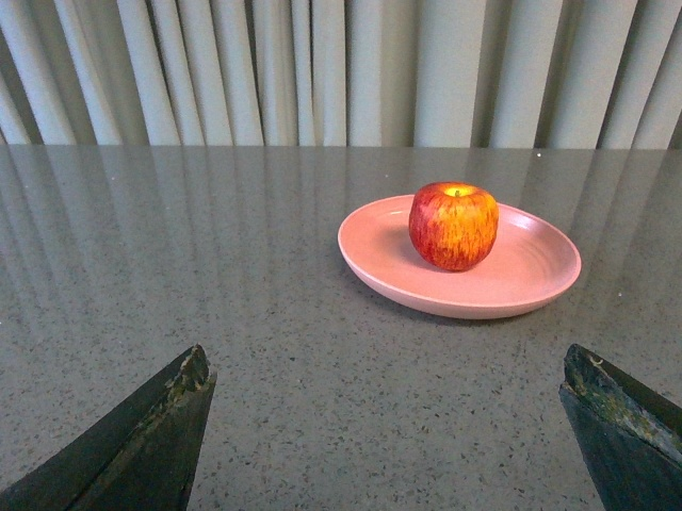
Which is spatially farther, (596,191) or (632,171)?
(632,171)

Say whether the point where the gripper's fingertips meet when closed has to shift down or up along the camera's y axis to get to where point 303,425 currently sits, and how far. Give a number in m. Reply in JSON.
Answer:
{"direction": "down", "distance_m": 0.065}

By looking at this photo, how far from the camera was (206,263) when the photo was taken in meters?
0.374

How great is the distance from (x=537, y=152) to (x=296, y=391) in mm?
622

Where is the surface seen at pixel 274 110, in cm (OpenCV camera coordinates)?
(-10.6, -24.3, 68.0)

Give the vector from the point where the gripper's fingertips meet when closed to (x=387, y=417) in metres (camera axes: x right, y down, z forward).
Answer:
(0.016, 0.062, 0.125)

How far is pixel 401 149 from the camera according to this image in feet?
2.321

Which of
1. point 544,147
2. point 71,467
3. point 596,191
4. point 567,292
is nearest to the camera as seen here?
point 71,467

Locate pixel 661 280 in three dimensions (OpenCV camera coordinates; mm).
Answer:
(268, 16, 352)

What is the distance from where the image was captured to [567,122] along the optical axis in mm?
698

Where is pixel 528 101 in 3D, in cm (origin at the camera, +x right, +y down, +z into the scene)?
(29.9, -25.6, 67.5)

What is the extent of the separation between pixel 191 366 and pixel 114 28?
73.9 centimetres

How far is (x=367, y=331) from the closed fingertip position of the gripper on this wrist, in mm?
191

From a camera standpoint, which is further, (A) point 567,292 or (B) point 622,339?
(A) point 567,292

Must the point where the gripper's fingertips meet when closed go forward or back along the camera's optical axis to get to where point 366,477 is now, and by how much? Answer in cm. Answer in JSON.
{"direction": "forward", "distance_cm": 9.6}

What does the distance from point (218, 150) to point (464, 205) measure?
49.9 cm

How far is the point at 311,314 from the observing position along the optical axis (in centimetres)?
30.9

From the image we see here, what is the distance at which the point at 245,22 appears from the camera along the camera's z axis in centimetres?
62.3

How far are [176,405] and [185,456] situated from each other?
14mm

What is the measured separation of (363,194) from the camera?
52.6 centimetres

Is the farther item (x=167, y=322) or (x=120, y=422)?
(x=167, y=322)

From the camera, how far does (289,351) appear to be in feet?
0.896

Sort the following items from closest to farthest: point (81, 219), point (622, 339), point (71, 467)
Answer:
point (71, 467), point (622, 339), point (81, 219)

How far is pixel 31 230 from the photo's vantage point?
1.430ft

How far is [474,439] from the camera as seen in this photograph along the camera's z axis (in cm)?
21.5

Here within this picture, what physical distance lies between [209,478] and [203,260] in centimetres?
21.9

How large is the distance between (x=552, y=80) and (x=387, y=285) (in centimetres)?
58.4
